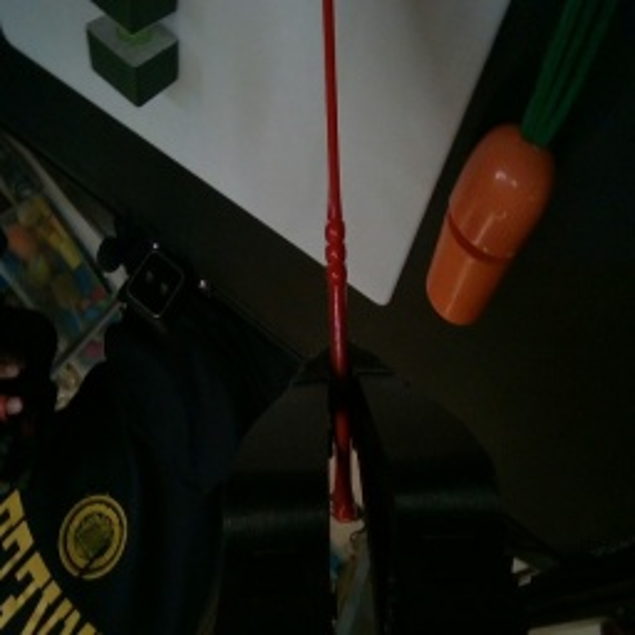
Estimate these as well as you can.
> Along the viewing direction, how far away is the toy carrot @ x=484, y=219?
a. 17 cm
b. 10 cm
a. 17 cm
> Is the gap between the camera and the spot at x=179, y=137 smaller than 62 cm?
a. No
b. Yes
b. Yes
> depth of the spot at x=251, y=447
a. 38 cm
b. 8 cm
c. 18 cm
b. 8 cm
> I want to know how far the spot at x=455, y=432 is from the camera.
a. 5 cm
b. 13 cm
c. 3 cm
d. 8 cm
d. 8 cm
> how far is it the toy carrot @ x=484, y=219 to the spot at x=219, y=75
a. 4 cm
b. 8 cm
c. 34 cm
d. 17 cm
d. 17 cm
> How far into the scene is the spot at x=539, y=279, counting from the camera?
a. 20 cm
b. 10 cm
a. 20 cm
